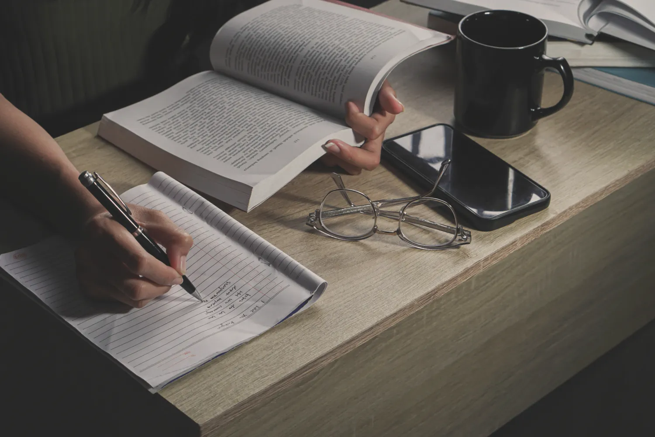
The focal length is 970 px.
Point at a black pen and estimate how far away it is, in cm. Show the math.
Pixel: (129, 221)
Opposite edges: (82, 171), (201, 300)
Size in the image = √((201 − 82)² + (300 − 171)²) = 176 px
Real size ≈ 12.4 cm
Distance from the camera = focal length × real size / size in the image = 970 × 12.4 / 176 = 68.3 cm
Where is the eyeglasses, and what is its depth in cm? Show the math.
Pixel: (410, 218)
Opposite edges: (310, 213), (470, 232)
Size in the image = √((470 − 310)² + (232 − 213)²) = 161 px
Real size ≈ 12.8 cm
Distance from the camera = focal length × real size / size in the image = 970 × 12.8 / 161 = 77.1 cm
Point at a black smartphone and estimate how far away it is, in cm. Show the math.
Pixel: (466, 176)
Opposite edges: (390, 138), (539, 210)
Size in the image = √((539 − 390)² + (210 − 138)²) = 165 px
Real size ≈ 13.6 cm
Distance from the camera = focal length × real size / size in the image = 970 × 13.6 / 165 = 80.0 cm
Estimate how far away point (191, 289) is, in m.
0.695
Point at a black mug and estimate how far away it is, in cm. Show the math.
Pixel: (503, 73)
Opposite edges: (501, 136), (505, 10)
Size in the image = √((505 − 501)² + (136 − 10)²) = 126 px
Real size ≈ 10.9 cm
Distance from the camera = focal length × real size / size in the image = 970 × 10.9 / 126 = 83.9 cm
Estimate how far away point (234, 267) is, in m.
0.718
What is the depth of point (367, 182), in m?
0.817
